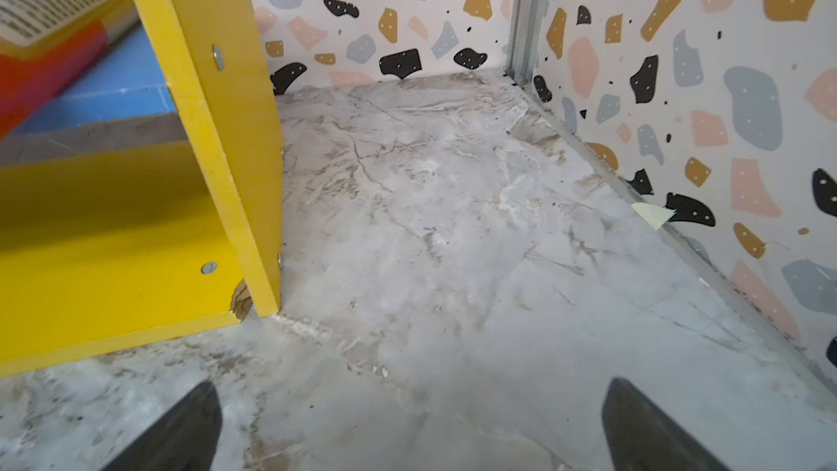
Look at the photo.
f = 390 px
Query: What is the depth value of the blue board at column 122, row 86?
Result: ~5.7 inches
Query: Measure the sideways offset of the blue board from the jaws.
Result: 4.2 inches left
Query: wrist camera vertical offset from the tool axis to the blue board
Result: 2.0 inches up
